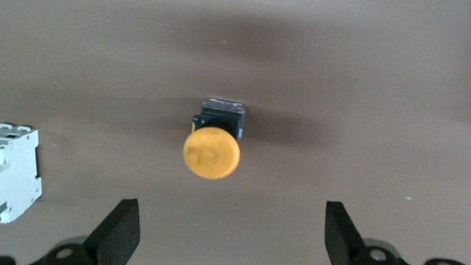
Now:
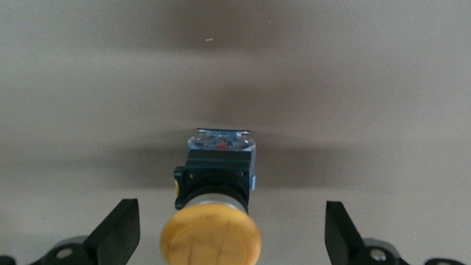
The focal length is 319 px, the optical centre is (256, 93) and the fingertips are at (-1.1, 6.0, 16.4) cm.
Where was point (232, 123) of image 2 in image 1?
[232, 97]
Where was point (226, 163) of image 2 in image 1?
[224, 116]
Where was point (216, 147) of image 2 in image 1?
[220, 108]
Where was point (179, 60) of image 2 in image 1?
[203, 53]
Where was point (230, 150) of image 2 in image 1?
[228, 111]
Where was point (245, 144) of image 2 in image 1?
[239, 110]
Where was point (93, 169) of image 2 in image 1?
[137, 115]
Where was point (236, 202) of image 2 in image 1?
[229, 133]
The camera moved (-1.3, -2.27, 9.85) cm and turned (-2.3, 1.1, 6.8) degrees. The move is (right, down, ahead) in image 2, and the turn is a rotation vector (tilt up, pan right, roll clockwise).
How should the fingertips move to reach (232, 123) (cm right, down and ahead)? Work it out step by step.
In image 1: (232, 97)
Lens distortion: small
Corrected for the turn = (232, 97) rotated by (2.3, -1.1, -6.8) degrees = (226, 87)
Disparity in y = 87 - 123 = -36 px
Pixels from centre = 87 - 93 = -6 px
Depth = (focal length * move down - pixels from centre * move ahead) / disparity = (319 * (-2.27) - (-6) * 9.85) / (-36) = (-724.13 - (-59.1)) / (-36) = -665.03 / (-36) = 18.5 cm
Right of the camera = (x - centre x) * depth / focal length = (232 - 256) * 18.5 / 319 = -1.4 cm
Down from the camera = (y - centre y) * depth / focal length = (123 - 93) * 18.5 / 319 = 1.7 cm
From the fingertips = (right, down, depth) - fingertips = (-1.4, 1.7, 18.5) - (-1.1, 6.0, 16.4) = (-0.3, -4.3, 2.1) cm
Is that point where the fingertips would close? no
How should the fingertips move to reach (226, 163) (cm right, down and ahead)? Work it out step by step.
In image 1: (224, 116)
Lens distortion: small
Corrected for the turn = (224, 116) rotated by (2.3, -1.1, -6.8) degrees = (220, 107)
Disparity in y = 107 - 163 = -56 px
Pixels from centre = 107 - 93 = 14 px
Depth = (focal length * move down - pixels from centre * move ahead) / disparity = (319 * (-2.27) - 14 * 9.85) / (-56) = (-724.13 - 137.9) / (-56) = -862.03 / (-56) = 15.4 cm
Right of the camera = (x - centre x) * depth / focal length = (226 - 256) * 15.4 / 319 = -1.4 cm
Down from the camera = (y - centre y) * depth / focal length = (163 - 93) * 15.4 / 319 = 3.4 cm
From the fingertips = (right, down, depth) - fingertips = (-1.4, 3.4, 15.4) - (-1.1, 6.0, 16.4) = (-0.3, -2.6, -1.0) cm
Is that point where the fingertips would close? no
